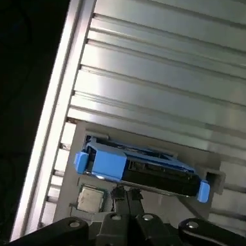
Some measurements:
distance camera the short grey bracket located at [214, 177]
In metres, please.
About 0.341m
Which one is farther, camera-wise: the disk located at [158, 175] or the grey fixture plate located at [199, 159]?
The grey fixture plate
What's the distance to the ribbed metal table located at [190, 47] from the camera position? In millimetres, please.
About 376mm
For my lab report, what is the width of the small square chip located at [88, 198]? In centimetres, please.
About 3.4cm
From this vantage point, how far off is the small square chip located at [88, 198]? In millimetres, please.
About 347mm
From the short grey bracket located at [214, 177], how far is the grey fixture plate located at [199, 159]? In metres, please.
About 0.034m
